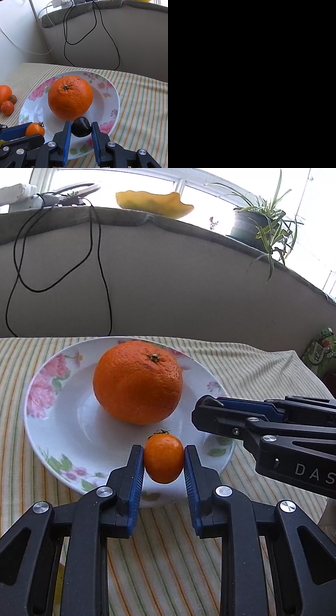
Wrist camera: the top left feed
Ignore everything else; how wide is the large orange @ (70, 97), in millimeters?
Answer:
70 mm.
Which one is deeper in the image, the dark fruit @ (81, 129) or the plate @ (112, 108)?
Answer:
The plate.
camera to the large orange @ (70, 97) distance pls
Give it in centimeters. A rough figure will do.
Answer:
14 cm.
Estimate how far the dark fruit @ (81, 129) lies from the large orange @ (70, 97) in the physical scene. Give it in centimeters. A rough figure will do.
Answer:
5 cm.
